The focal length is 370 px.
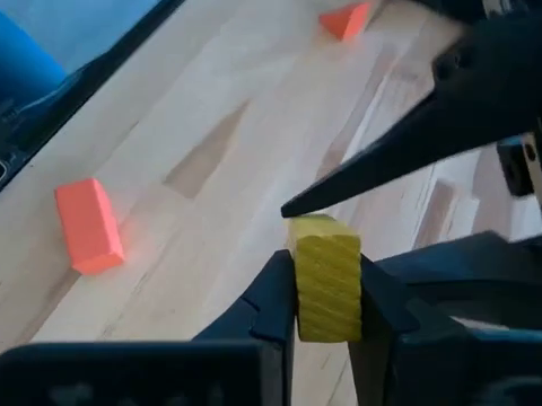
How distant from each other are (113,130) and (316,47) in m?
0.223

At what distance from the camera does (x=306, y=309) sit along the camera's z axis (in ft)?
0.263

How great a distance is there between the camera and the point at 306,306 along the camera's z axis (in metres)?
0.080

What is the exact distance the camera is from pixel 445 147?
0.361 ft

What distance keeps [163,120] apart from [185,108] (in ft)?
0.077

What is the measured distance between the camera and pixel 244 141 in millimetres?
333

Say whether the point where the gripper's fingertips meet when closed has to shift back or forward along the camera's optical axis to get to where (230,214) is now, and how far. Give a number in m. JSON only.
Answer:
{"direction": "forward", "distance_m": 0.195}

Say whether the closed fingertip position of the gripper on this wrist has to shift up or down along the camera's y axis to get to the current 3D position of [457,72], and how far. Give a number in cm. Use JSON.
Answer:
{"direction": "up", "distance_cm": 5.8}

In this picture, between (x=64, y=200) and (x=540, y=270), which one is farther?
(x=64, y=200)

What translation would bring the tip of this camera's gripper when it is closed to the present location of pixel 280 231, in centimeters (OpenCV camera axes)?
(-0.5, 0.5, 19.4)

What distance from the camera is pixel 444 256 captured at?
124 millimetres

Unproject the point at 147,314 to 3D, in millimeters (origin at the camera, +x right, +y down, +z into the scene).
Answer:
(-89, 81, 267)

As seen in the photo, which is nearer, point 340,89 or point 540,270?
point 540,270

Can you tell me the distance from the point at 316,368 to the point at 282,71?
10.87 inches

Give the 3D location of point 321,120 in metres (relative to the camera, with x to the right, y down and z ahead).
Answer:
(0.049, -0.080, 0.352)

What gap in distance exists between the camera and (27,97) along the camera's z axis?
12.03 inches

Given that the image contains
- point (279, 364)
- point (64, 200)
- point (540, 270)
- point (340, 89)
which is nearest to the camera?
point (279, 364)

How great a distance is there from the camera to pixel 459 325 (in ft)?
0.207

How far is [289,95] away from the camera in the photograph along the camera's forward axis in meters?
0.360

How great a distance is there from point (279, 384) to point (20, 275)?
0.276 meters

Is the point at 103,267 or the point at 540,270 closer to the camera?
the point at 540,270

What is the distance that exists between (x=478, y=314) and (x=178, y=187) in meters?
0.244

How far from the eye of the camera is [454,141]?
0.357 feet

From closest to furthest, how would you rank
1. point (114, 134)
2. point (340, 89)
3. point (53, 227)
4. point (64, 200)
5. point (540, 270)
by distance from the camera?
1. point (540, 270)
2. point (64, 200)
3. point (53, 227)
4. point (114, 134)
5. point (340, 89)

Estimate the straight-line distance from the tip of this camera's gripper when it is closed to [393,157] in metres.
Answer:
0.042

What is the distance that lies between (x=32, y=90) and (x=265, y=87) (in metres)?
0.201

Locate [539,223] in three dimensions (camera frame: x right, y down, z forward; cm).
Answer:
(25.3, 2.0, 33.4)
